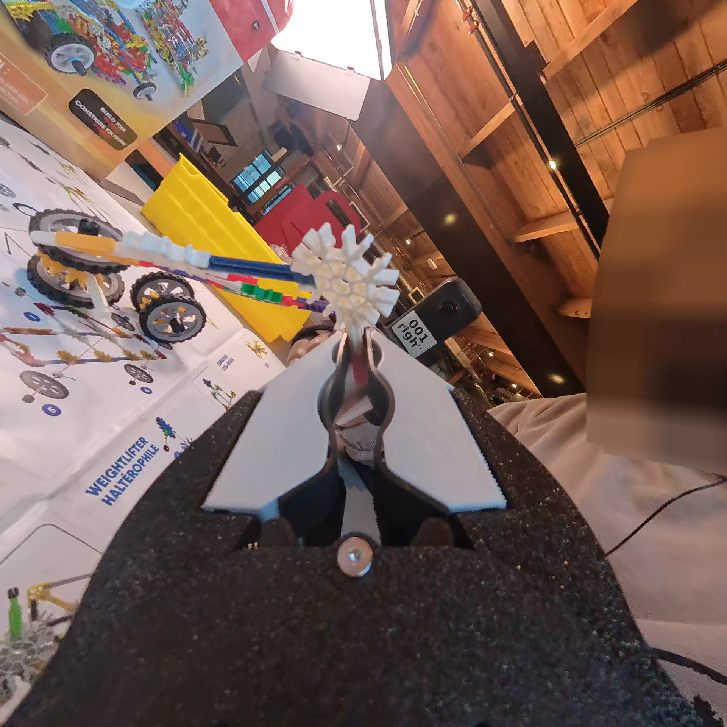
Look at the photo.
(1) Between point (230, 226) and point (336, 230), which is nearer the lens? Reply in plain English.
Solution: Point (230, 226), by the look of it.
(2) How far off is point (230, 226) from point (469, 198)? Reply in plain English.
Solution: About 4.248 meters apart.
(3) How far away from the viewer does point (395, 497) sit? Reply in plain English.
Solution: It's roughly 0.071 meters from the lens.
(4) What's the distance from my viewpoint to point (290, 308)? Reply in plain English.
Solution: Maybe 0.495 meters.
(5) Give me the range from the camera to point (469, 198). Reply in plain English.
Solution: Point (469, 198) sits about 3.913 meters away.
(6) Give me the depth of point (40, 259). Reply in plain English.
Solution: I'd estimate 0.178 meters.
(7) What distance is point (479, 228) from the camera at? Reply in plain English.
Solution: Approximately 4.012 meters.
